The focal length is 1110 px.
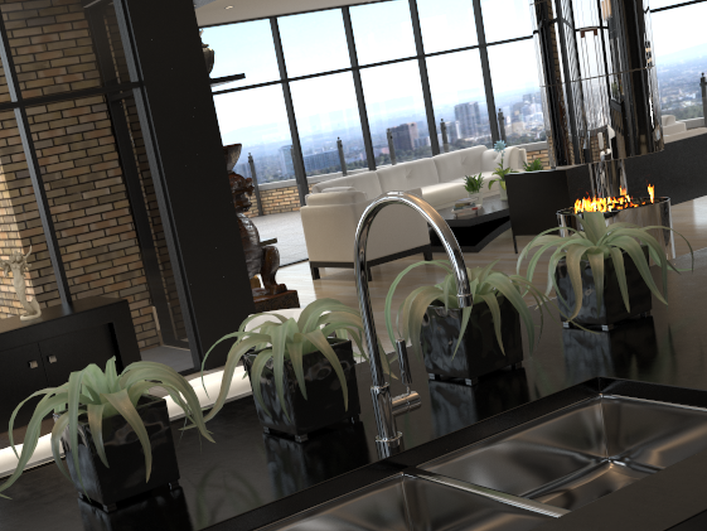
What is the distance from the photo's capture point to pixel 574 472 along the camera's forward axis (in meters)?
2.01

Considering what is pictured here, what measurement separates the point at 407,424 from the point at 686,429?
47cm

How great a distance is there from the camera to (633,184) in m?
10.4

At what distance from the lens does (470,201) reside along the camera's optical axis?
11.4 meters

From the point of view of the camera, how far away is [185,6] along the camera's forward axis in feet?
25.7

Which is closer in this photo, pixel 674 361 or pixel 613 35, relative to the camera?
pixel 674 361

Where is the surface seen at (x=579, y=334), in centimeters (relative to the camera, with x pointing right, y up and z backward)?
(48, -15, -238)

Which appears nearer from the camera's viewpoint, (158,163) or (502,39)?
(158,163)

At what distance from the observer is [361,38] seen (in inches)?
533

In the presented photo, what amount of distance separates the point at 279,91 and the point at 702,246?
217 inches

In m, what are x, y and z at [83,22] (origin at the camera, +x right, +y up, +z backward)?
(-1.79, 1.59, -7.54)

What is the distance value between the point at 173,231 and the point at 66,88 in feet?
3.87

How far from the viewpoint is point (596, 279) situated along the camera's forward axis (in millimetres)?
2332

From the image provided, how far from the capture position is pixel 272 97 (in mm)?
12894

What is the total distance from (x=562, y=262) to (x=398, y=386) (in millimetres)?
495

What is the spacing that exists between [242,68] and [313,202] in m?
2.28

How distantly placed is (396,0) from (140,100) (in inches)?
263

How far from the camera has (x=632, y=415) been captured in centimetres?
198

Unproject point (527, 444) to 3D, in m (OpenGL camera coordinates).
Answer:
(0.31, -0.31, -1.94)

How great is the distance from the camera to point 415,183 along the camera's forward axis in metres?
13.5

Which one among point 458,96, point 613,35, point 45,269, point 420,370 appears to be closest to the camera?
point 420,370

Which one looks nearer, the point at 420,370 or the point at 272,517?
the point at 272,517

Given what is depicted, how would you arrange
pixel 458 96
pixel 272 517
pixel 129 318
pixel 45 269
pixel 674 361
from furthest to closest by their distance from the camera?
1. pixel 458 96
2. pixel 45 269
3. pixel 129 318
4. pixel 674 361
5. pixel 272 517
